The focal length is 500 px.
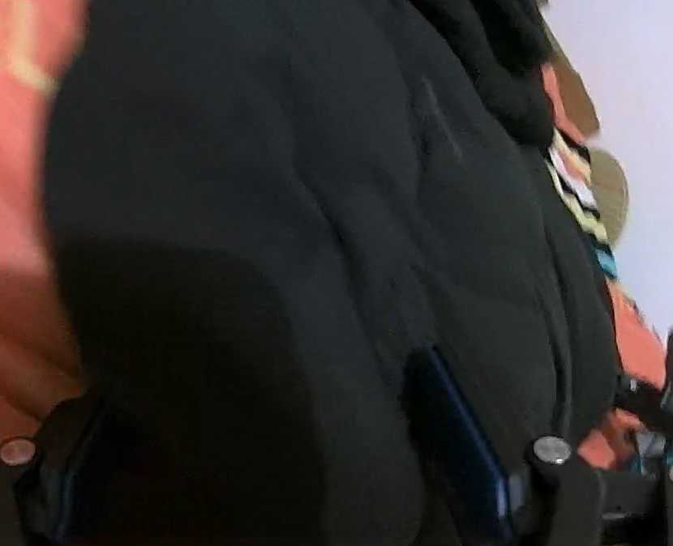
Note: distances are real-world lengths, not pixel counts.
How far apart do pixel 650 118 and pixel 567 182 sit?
0.403m

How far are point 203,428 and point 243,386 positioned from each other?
0.042ft

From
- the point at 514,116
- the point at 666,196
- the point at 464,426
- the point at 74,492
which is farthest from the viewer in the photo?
the point at 666,196

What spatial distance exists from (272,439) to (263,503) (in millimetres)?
16

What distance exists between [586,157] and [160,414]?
110.1cm

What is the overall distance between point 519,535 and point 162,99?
0.122 m

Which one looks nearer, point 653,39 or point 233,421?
point 233,421

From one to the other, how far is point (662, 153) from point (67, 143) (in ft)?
3.978

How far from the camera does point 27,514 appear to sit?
6.0cm

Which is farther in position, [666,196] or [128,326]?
[666,196]

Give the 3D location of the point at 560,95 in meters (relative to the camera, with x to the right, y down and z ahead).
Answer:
(0.584, -0.436, 1.128)

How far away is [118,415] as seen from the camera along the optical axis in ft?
0.301

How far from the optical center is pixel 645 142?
3.254 feet

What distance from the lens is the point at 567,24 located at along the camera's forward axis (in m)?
1.177

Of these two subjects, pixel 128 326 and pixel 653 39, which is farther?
pixel 653 39

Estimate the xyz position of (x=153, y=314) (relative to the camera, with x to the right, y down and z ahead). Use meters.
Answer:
(-0.039, 0.010, 0.102)

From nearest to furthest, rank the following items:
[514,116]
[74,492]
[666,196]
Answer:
[74,492] < [514,116] < [666,196]

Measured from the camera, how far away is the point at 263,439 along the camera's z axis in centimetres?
10.4

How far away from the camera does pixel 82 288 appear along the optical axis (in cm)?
10.1

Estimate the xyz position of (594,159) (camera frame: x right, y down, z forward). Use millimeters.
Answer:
(621, -251, 1056)

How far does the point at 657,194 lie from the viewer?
3.131ft

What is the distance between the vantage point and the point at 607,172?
102.3 cm

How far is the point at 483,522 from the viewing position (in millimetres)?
74
